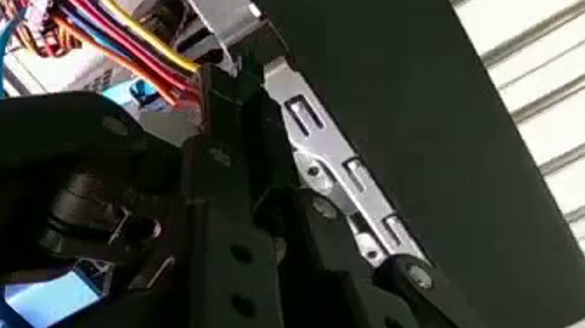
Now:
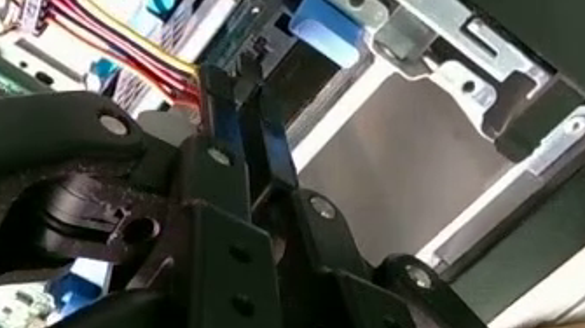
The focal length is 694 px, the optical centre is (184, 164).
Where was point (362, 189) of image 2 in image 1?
hidden
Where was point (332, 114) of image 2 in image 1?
hidden
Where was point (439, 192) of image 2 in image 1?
hidden
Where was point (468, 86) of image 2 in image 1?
hidden
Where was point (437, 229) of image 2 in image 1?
out of view
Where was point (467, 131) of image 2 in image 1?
hidden
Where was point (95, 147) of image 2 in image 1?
on the gripper
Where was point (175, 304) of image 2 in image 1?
on the gripper
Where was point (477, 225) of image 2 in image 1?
out of view
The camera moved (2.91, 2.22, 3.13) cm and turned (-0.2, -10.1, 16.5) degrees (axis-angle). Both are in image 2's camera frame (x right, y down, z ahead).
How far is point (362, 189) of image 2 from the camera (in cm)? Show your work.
Match in image 1: hidden, so can't triangulate
Estimated depth ≈ 26.4 cm
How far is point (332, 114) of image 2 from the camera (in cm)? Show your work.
Match in image 1: hidden, so can't triangulate
Estimated depth ≈ 17.2 cm
